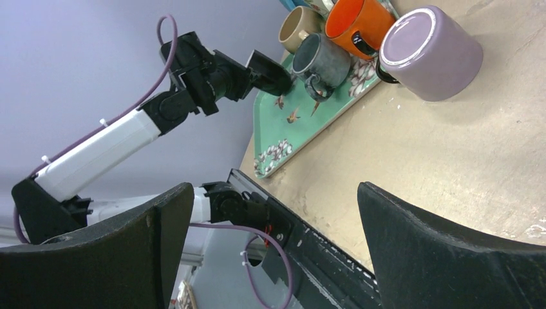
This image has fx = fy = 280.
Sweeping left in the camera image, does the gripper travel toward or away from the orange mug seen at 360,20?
Away from.
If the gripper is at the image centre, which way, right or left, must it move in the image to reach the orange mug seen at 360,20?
Right.
